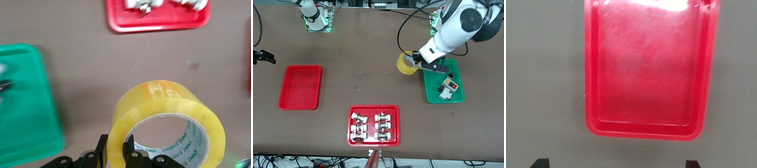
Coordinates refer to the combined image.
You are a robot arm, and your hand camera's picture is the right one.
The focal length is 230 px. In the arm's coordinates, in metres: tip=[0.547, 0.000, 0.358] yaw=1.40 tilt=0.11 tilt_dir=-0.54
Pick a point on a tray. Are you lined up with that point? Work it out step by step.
Tray: at (648, 62)
Where the gripper would land: (634, 72)
Error right in the picture ≈ 0.031 m
Error up in the picture ≈ 0.022 m
Picture right, in the arm's axes = (cos(yaw), sin(yaw)) = (cos(1.40), sin(1.40)) = (0.170, 0.985)
Picture up, in the arm's axes = (-sin(yaw), cos(yaw)) = (-0.985, 0.170)
Move = error right · picture right + error up · picture up = 0.031 · (0.170, 0.985) + 0.022 · (-0.985, 0.170) = (-0.016, 0.034) m
Goal = tip + move = (0.547, 0.000) + (-0.016, 0.034) = (0.531, 0.034) m
Length of the move = √((-0.016)² + 0.034²) = 0.038 m
Lined up (within 0.02 m)? 0.038 ≥ 0.02, so no
